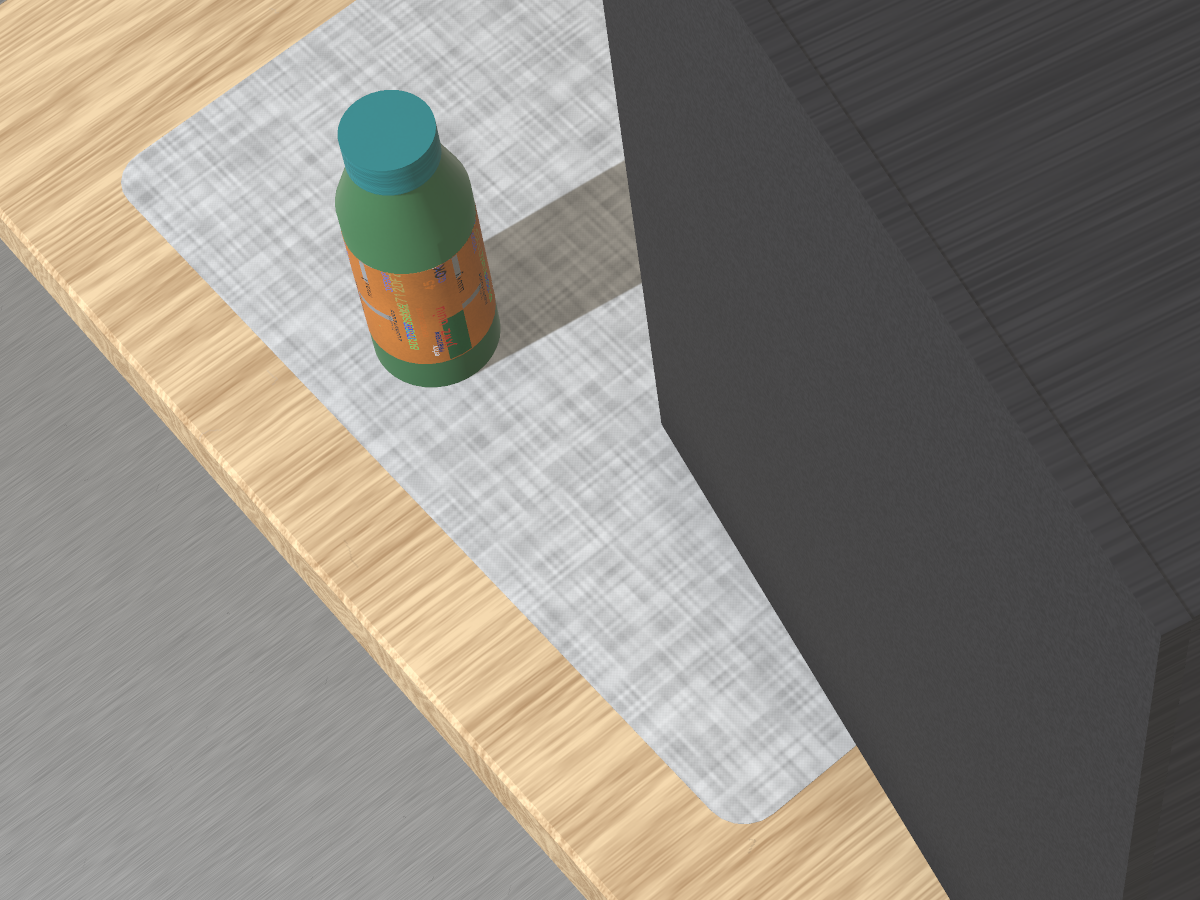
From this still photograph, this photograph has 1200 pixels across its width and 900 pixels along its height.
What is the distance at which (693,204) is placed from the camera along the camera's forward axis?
0.851 meters

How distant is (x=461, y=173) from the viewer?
0.987 meters

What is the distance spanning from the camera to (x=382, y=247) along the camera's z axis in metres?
0.980

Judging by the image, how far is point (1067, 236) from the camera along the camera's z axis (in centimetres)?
68.6

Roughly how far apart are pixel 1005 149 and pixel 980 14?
37 mm

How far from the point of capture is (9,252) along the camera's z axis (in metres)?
2.212

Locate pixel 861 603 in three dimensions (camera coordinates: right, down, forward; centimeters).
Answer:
(7.2, 4.2, 87.8)

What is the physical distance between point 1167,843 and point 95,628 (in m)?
1.222

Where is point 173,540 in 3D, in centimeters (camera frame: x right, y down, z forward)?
(-27.9, 5.9, 208.7)

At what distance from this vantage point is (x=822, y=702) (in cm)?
98.1

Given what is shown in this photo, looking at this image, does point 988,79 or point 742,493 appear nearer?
point 988,79

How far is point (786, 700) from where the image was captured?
983 mm

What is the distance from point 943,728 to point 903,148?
20.9 centimetres

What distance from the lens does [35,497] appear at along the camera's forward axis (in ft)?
6.929

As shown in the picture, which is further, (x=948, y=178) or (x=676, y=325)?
(x=676, y=325)

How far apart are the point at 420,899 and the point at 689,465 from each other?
0.972m

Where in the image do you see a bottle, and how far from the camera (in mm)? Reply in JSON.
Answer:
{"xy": [414, 242], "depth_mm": 979}
